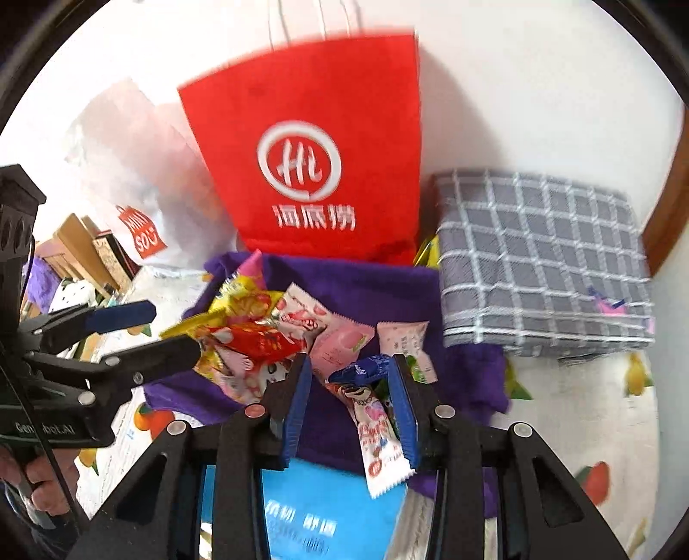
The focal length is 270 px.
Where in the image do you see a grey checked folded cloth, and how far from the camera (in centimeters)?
(543, 267), 23.8 centimeters

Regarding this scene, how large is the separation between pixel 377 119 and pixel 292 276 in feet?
0.685

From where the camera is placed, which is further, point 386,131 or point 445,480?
point 386,131

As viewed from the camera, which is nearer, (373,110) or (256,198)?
(373,110)

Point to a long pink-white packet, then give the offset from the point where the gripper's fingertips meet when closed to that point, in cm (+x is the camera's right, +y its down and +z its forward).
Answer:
(379,431), offset (2.0, 6.0, 3.9)

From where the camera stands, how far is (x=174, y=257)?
1.075ft

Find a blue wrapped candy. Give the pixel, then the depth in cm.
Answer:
(366, 371), 20.4 cm

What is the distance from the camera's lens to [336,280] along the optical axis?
0.312 metres

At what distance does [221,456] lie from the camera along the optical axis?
55mm

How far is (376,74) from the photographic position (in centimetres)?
15.1

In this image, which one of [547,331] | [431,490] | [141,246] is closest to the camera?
[431,490]

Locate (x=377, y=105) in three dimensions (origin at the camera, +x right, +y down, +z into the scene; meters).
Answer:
(0.022, -0.149, 0.172)

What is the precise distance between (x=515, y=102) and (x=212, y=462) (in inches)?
15.65

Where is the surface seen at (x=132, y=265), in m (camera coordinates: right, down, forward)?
(-0.685, -0.087, 0.625)

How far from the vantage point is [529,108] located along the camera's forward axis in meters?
0.207

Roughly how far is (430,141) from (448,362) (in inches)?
10.35

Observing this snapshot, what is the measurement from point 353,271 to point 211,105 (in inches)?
9.42

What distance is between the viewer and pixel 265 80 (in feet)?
0.530

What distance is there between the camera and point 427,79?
0.220 metres

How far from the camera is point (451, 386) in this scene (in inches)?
8.75
